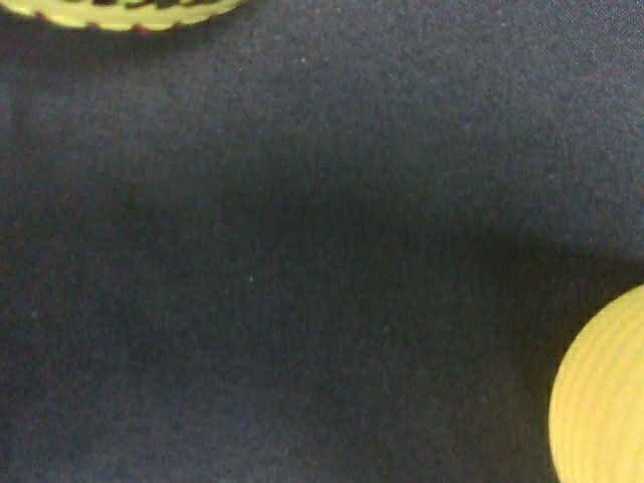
Question: If I'm looking through this camera, how far away is the surface at (215, 441) (inches)? Number only.
Answer: 5.0

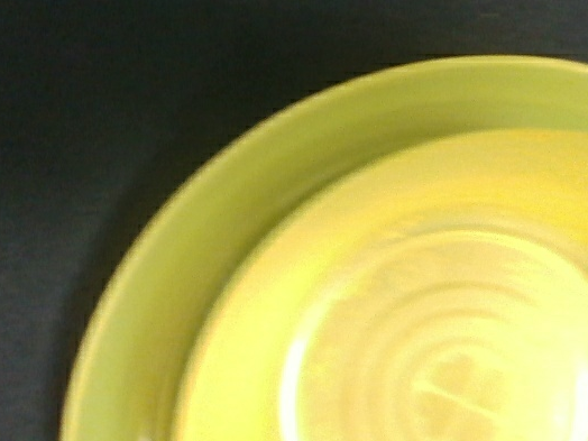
Question: If I'm looking through this camera, how far away is the surface at (6, 204) (inches)? Number only.
Answer: 6.9

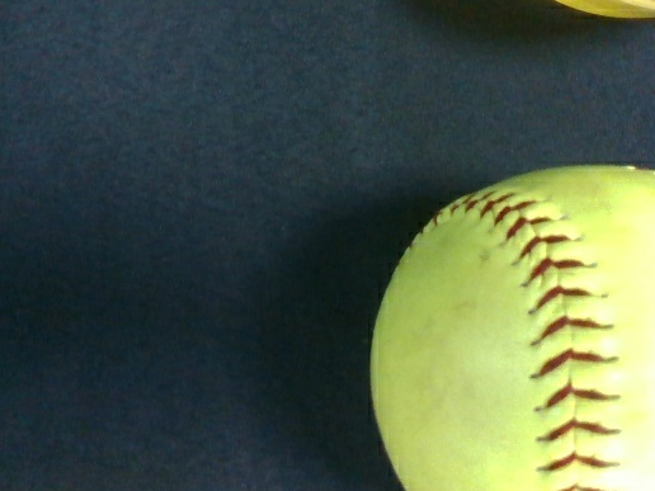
Question: If I'm looking through this camera, how far away is the surface at (59, 258) (inches)? Number only.
Answer: 9.0

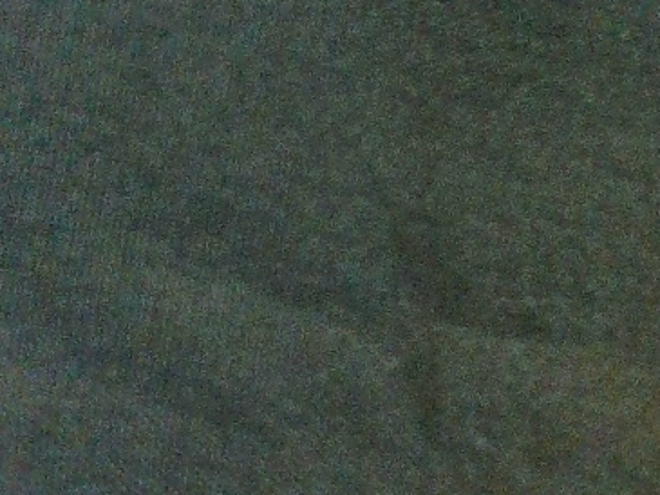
Question: If I'm looking through this camera, how far away is the surface at (66, 280) (inches)? Number only.
Answer: 3.4

